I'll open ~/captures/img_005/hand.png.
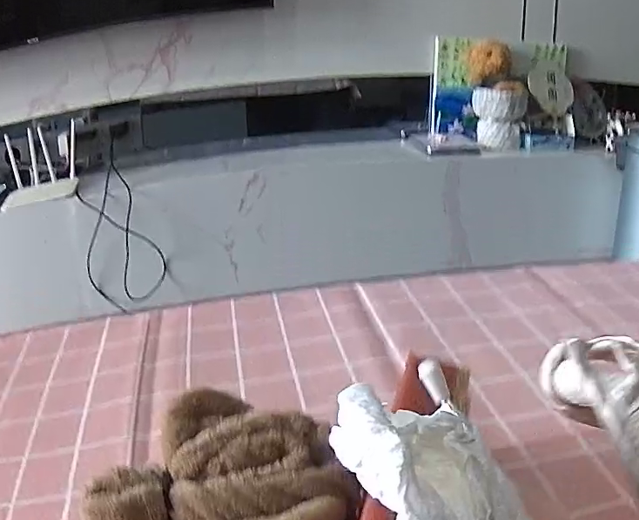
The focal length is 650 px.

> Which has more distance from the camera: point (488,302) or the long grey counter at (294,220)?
The long grey counter at (294,220).
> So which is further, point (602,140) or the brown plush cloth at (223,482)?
Point (602,140).
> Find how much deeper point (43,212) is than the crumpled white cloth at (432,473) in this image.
131.9 cm.
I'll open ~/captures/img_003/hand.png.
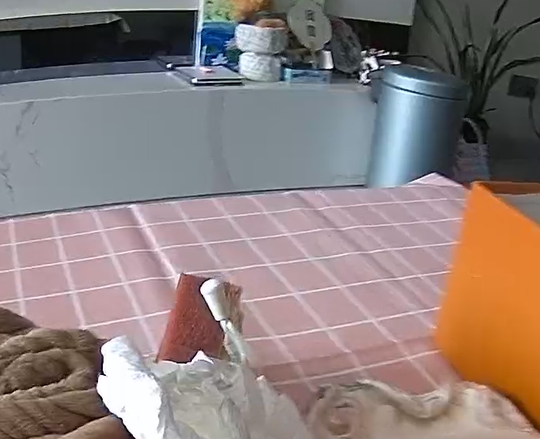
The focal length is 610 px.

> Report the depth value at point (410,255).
50.7 cm.
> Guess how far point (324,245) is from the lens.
51.1 cm.
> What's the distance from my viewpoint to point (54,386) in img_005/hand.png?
45.8 cm.
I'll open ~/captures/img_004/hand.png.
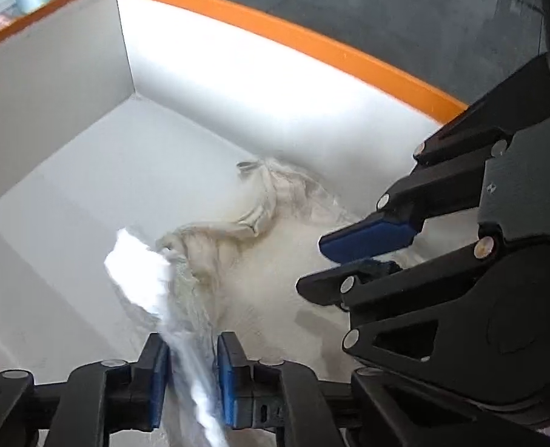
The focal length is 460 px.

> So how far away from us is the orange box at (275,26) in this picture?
23.9 cm.
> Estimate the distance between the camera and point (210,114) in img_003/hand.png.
156.0 cm.
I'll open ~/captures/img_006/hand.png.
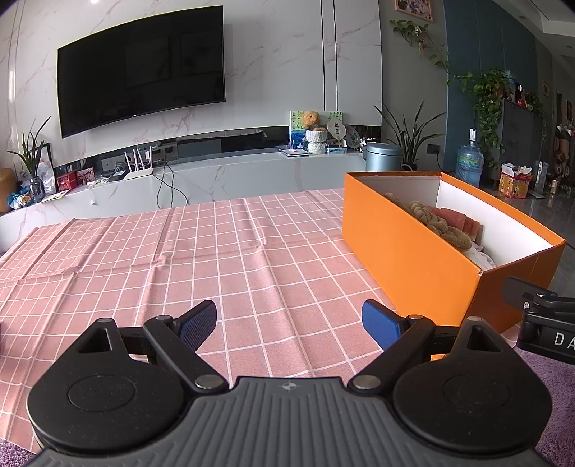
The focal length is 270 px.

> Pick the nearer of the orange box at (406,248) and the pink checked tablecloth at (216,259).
The orange box.
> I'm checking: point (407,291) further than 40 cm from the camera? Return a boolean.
False
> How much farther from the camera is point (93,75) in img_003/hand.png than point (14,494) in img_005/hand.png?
126.8 cm.
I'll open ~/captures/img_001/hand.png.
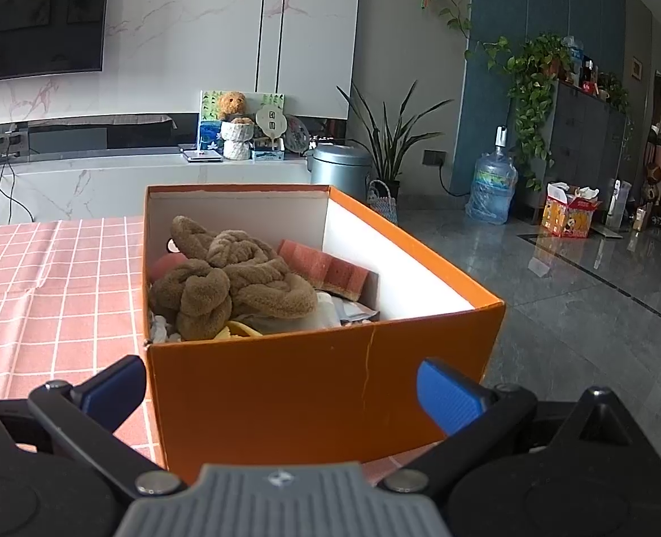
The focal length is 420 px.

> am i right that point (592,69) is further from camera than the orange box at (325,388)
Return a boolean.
True
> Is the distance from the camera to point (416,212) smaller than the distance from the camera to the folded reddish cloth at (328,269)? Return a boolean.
False
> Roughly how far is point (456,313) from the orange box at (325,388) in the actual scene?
8.5 cm.
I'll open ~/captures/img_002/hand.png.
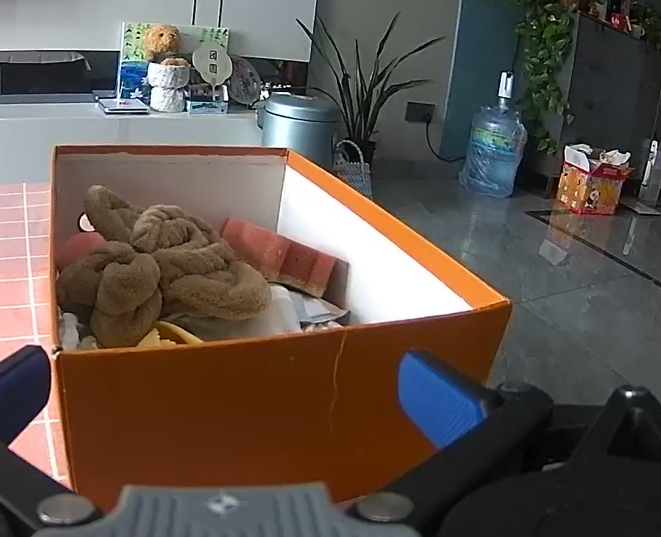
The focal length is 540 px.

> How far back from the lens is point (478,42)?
234.7 cm.
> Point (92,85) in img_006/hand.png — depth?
116.2 cm.
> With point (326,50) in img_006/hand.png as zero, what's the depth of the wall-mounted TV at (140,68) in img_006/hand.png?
-30.2 cm.
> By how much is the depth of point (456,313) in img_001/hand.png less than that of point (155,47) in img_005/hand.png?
137.1 cm.
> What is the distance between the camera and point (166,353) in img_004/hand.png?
11.5 cm.
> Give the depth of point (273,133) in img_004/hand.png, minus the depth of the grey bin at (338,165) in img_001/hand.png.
-131.3 cm.
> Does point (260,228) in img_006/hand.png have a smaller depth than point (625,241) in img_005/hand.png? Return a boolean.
True
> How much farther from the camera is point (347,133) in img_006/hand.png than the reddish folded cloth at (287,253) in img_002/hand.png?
142.1 cm.
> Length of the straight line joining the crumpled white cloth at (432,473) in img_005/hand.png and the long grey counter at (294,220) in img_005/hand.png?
143.3 cm.
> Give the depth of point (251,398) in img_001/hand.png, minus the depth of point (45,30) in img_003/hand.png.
-133.7 cm.
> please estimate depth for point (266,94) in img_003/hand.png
160.0 cm.
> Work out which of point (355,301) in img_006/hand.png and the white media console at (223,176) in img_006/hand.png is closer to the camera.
Point (355,301) in img_006/hand.png.
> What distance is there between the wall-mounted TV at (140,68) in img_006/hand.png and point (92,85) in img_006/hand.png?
36.1 cm.
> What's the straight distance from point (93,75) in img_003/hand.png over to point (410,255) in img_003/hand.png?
133.3 cm.
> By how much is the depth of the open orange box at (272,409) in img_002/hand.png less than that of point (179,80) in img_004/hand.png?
9.6 cm.
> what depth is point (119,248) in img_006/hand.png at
45.1 cm.
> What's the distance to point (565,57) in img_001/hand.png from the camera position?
217.1 cm.
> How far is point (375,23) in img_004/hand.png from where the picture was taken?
124.8 cm.
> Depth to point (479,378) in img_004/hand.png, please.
8.9 cm.
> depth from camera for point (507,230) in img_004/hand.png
10.4 cm.
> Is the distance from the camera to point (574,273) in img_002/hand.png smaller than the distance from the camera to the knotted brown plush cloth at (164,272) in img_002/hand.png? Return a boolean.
False
